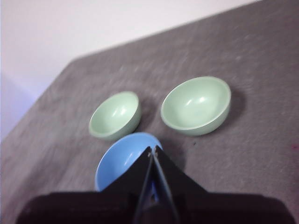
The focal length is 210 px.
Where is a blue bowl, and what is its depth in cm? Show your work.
Pixel: (120, 161)
Edge pixels: (95, 175), (153, 135)
Span in pixels = √((153 − 95)² + (175 − 135)²) = 70 px
True span ≈ 13.3 cm
Depth = focal length × true span / span in pixels = 210 × 13.3 / 70 = 39.9 cm
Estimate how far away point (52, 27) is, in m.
0.952
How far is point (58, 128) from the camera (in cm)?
68.0
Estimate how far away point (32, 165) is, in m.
0.606
